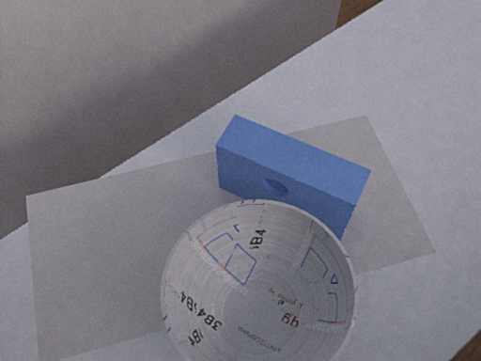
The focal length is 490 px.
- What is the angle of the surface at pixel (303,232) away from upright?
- About 18 degrees.
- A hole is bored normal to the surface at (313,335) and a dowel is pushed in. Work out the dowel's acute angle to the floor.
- About 40 degrees.
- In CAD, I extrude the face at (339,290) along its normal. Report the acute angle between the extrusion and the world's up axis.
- About 68 degrees.
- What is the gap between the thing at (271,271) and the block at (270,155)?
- About 1.3 inches.
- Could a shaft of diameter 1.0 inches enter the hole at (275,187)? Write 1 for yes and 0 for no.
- 1
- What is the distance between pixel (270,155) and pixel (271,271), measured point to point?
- About 6.3 inches.
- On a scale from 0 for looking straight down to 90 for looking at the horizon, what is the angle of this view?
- About 30 degrees.
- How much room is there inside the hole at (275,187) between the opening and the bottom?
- About 0.3 inches.
